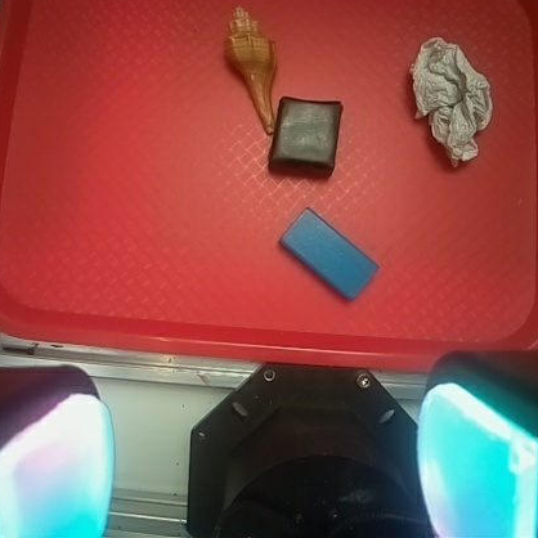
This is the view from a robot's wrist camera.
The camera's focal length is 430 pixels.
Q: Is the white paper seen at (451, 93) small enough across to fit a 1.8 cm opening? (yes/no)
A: No
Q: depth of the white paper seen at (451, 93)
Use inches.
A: It's roughly 10.8 in from the lens.
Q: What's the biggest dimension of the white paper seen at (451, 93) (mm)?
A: About 65 mm, I think.
